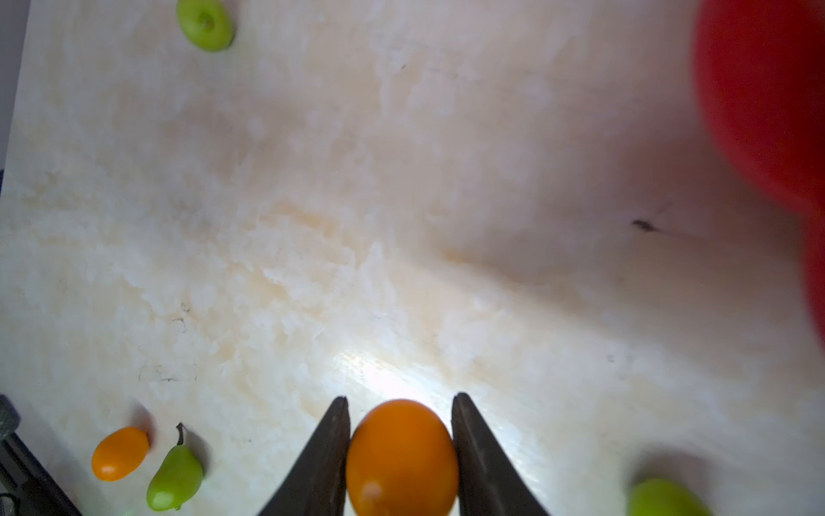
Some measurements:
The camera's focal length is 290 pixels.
If the green pear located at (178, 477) should be pushed away from the orange located at (402, 463), do the fingers go on its left or right side in the camera image? -> right
If something moved straight from the lens to each object at the same pace, which trip, to the orange located at (402, 463) or the green pear, would be quicker? -> the orange
Someone says the orange located at (402, 463) is farther from the camera than the green pear. Are they right? -> no
If a cursor moved straight across the picture from right to left, would it pass the green pear before the orange located at (402, 463)? -> no
